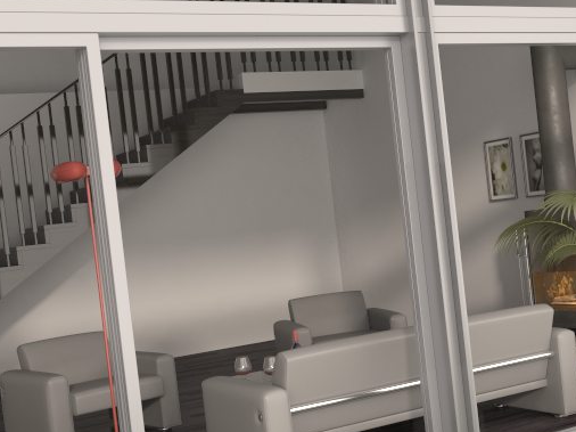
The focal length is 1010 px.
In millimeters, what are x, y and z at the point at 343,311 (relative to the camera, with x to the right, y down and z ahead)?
(471, 813, 8543)

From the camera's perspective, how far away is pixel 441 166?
4.98 meters

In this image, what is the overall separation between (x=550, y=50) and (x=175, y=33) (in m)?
4.34

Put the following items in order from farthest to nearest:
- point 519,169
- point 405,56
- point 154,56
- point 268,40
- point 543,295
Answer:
1. point 154,56
2. point 519,169
3. point 543,295
4. point 405,56
5. point 268,40

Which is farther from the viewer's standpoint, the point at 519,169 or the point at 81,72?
the point at 519,169

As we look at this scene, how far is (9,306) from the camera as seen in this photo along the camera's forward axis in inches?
419

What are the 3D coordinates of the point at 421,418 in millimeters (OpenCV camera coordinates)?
(867, 1315, 6467)

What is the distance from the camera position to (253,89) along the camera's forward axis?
10927mm

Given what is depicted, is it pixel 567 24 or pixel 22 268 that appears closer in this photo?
pixel 567 24

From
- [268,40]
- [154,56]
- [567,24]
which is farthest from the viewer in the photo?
[154,56]

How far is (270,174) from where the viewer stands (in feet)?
39.6

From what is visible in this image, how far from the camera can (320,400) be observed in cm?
522

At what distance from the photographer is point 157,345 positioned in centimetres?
1133

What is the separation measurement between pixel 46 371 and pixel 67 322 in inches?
146

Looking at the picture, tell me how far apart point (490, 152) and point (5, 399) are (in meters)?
4.96

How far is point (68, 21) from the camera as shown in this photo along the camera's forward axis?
4.19 metres

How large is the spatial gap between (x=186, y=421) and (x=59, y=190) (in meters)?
3.39

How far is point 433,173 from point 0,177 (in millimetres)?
5845

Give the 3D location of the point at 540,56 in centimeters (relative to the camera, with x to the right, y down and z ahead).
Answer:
(201, -127, 793)

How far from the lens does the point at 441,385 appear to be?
4976 millimetres

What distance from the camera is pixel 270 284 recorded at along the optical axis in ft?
39.4

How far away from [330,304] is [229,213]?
3.50m

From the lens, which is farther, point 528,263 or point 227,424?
point 528,263
